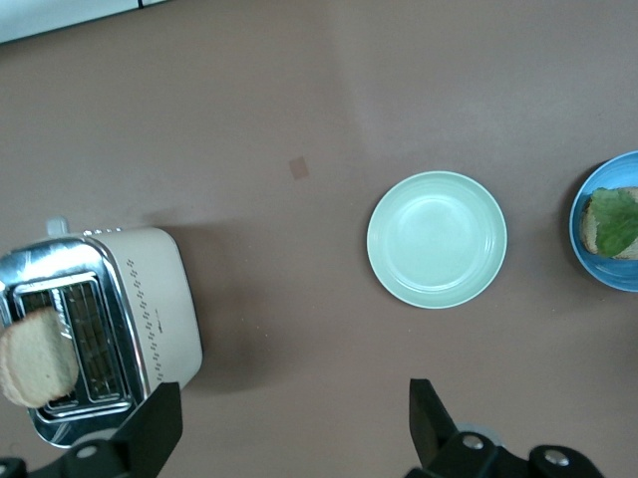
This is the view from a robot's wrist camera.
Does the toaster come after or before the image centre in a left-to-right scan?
before

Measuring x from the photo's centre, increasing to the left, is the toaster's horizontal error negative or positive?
positive

